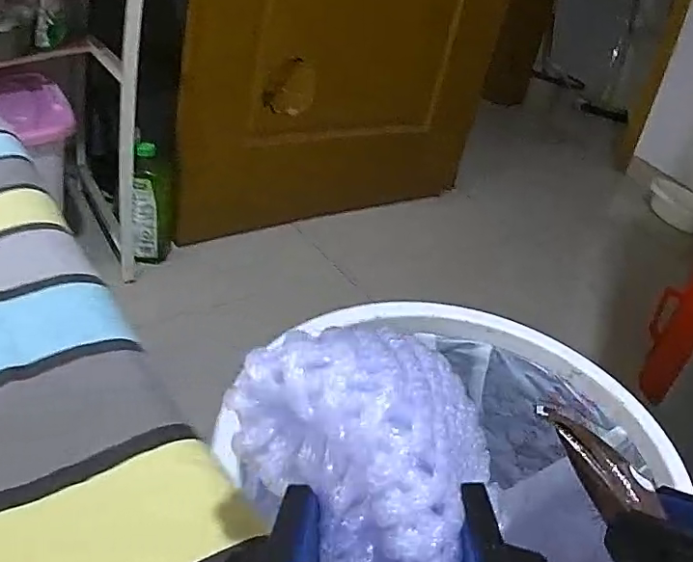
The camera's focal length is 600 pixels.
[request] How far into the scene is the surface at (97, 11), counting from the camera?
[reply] 103.5 centimetres
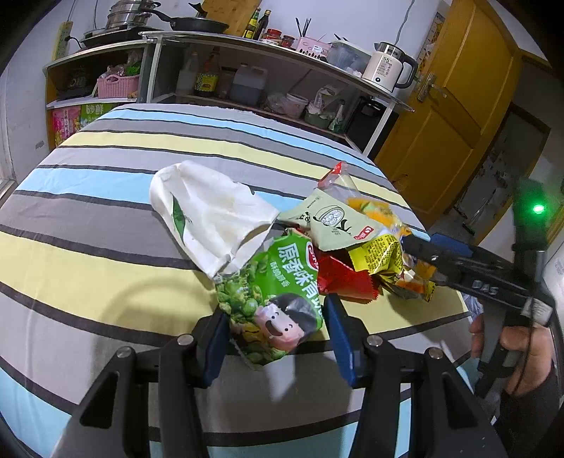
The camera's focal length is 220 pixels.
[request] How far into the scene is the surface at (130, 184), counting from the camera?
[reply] 15.9 centimetres
